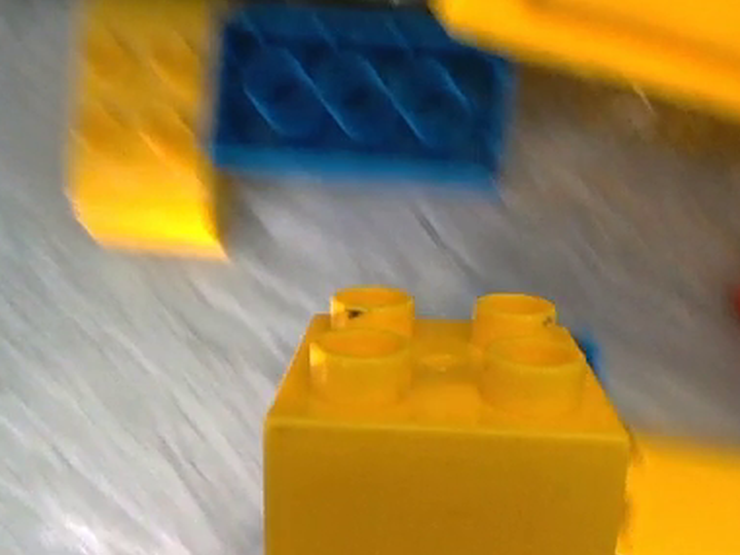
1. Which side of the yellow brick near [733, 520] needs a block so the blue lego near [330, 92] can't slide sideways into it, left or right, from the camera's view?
Left
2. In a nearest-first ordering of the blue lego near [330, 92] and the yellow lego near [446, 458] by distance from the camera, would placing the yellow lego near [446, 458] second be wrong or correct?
Wrong
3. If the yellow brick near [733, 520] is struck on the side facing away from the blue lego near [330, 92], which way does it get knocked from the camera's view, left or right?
Left
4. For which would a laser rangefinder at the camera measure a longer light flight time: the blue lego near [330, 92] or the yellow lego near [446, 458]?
The blue lego
